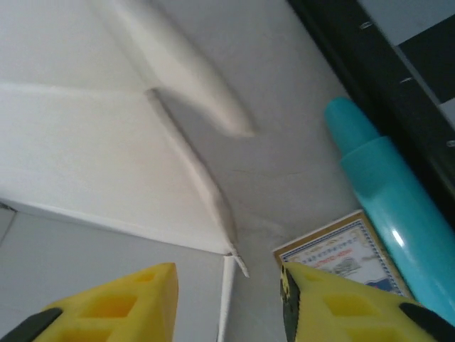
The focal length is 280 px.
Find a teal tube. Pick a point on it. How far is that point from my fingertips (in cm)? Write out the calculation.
Where the fingertips would meet: at (228, 277), depth ≈ 9.3 cm
Teal tube: at (414, 231), depth ≈ 14.2 cm
Ahead = object depth − fingertip depth = 14.2 − 9.3 = 4.9 cm
Right of the fingertips ≈ 9.6 cm
Down from the fingertips ≈ -0.4 cm
Total distance = √(ahead² + right² + down²) = √(4.9² + 9.6² + (-0.4)²) = 10.8 cm
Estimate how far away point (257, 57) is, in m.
0.215
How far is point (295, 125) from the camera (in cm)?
19.9
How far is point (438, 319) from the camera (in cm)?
5.8
